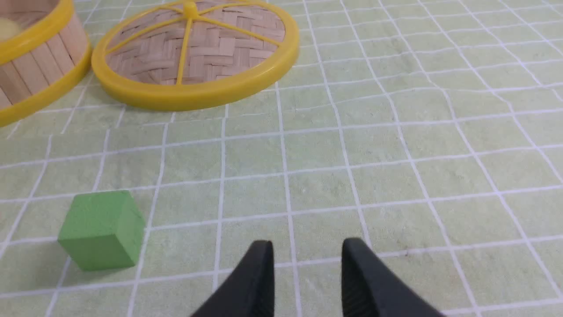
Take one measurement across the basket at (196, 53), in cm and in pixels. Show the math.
True span ≈ 19.3 cm
Edges: (92, 61), (298, 49)
Apparent span = √((298 − 92)² + (61 − 49)²) = 206 px
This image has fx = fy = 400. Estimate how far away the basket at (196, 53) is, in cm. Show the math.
Distance = focal length × true span / apparent span = 400 × 19.3 / 206 = 37.5 cm
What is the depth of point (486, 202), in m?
0.25
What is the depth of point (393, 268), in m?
0.22
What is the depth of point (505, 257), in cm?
22.0
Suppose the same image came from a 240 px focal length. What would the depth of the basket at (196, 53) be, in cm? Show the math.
Distance = focal length × true span / apparent span = 240 × 19.3 / 206 = 22.5 cm
